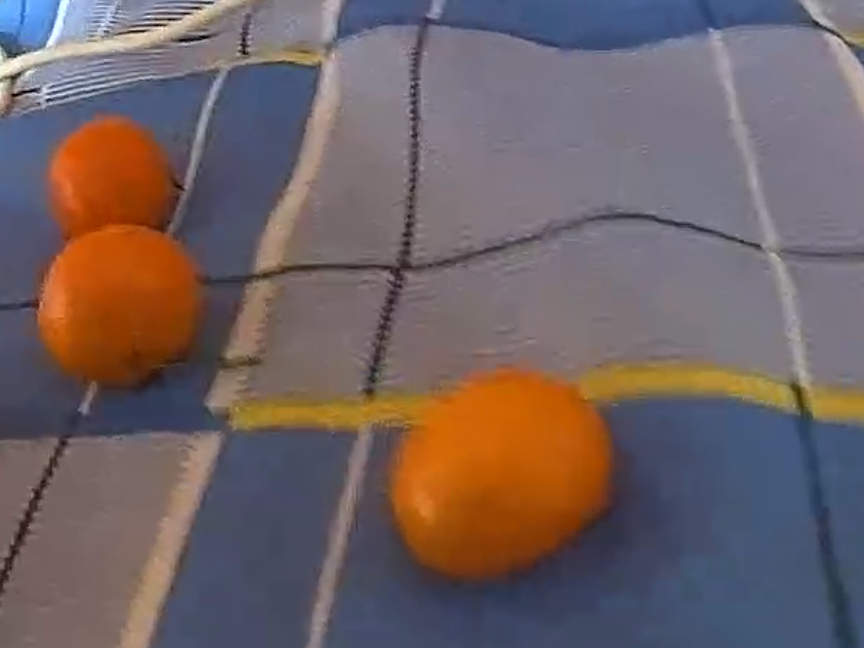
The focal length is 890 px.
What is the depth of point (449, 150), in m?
0.237
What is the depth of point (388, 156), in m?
0.241
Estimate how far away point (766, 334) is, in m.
0.185
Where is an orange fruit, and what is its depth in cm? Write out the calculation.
Position in the image: (507, 466)
Edge pixels: (404, 538), (594, 408)
Span in pixels = √((594 - 404)² + (538 - 408)²) = 230 px
Actual span ≈ 3.9 cm
Depth = focal length × actual span / span in pixels = 890 × 3.9 / 230 = 15.1 cm
